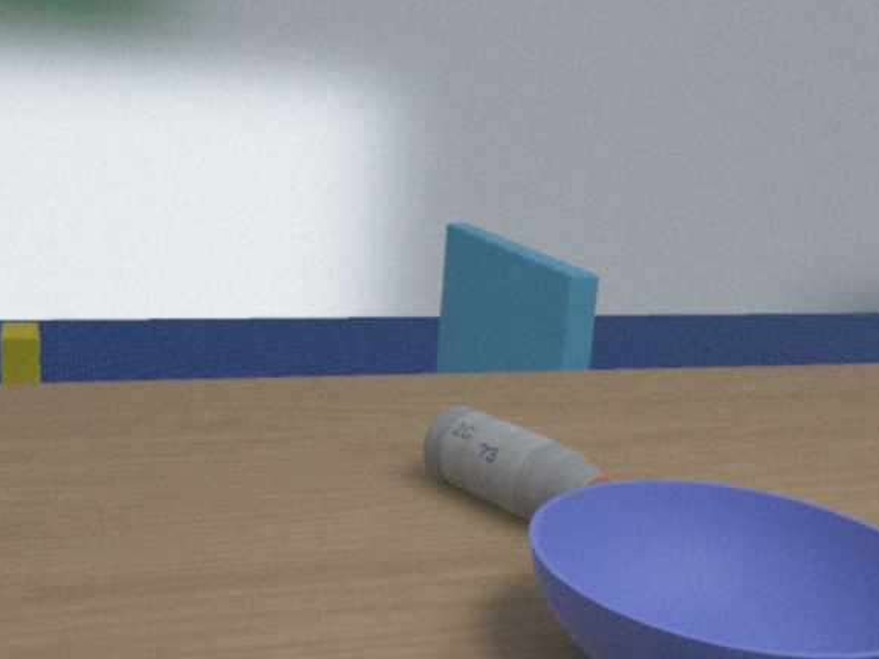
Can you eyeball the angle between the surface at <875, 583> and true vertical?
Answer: about 25 deg
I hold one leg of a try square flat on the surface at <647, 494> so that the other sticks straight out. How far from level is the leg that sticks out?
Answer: about 12 deg
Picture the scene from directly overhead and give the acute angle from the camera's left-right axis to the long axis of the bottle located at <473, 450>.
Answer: about 50 deg
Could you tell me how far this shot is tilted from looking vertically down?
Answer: about 77 deg
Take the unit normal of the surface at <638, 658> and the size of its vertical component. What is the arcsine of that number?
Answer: about 24 deg
